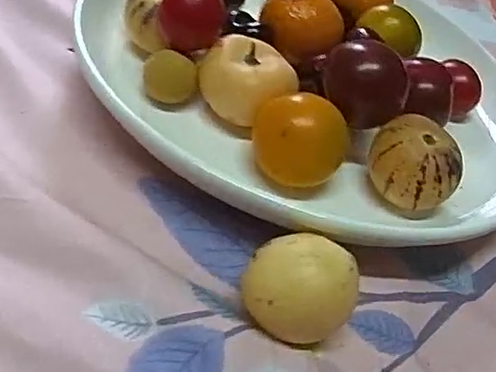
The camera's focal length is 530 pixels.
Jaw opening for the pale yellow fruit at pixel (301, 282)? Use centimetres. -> 3.7 cm
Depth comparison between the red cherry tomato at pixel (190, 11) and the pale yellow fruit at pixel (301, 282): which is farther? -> the red cherry tomato
